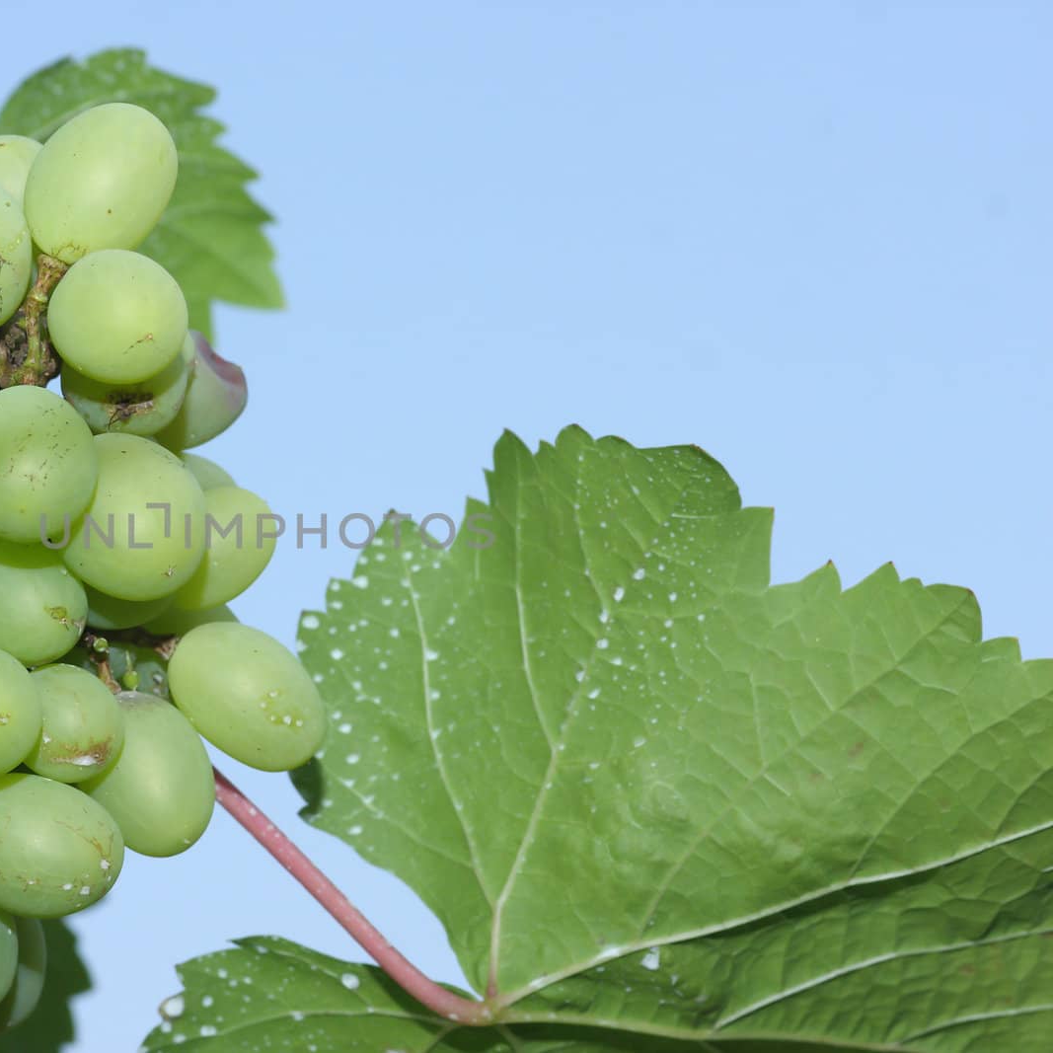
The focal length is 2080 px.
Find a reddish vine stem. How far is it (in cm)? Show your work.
Location: (344, 910)
Opposite edges: (215, 784), (484, 1023)
Span in pixels = sqrt((484 - 215)**2 + (1023 - 784)**2) = 360 px
True span ~ 5.1 cm
Distance from the camera = focal length * true span / span in pixels = 2080 * 5.1 / 360 = 29.5 cm
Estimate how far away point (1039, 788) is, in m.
0.30
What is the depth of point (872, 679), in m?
0.31
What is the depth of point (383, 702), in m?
0.33
